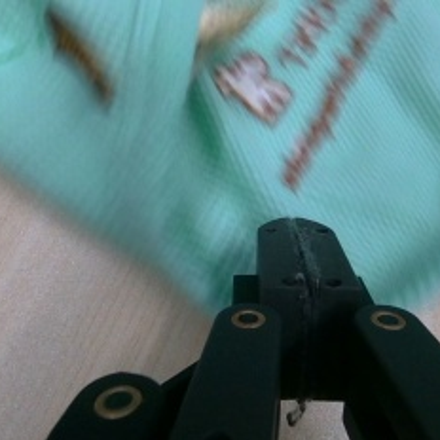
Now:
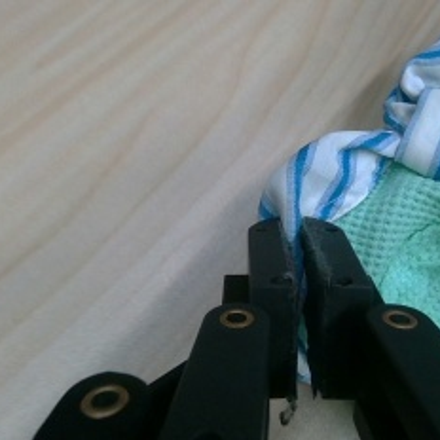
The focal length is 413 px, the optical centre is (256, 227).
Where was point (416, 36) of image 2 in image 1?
out of view
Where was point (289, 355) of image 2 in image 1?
on the gripper
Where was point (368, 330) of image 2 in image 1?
on the gripper
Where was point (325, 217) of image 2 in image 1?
moved
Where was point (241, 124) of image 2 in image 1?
out of view
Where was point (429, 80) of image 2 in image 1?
out of view
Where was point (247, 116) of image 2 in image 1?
out of view
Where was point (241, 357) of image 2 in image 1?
on the gripper
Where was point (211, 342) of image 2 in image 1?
on the gripper
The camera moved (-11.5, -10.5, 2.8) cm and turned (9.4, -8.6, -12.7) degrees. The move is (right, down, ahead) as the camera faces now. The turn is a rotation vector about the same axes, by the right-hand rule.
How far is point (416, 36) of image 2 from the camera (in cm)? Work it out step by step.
In image 1: out of view, so can't triangulate
Depth ≈ 18.2 cm
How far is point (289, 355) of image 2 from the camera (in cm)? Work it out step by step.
In image 1: it moves with the camera, so can't triangulate
Depth ≈ 7.7 cm
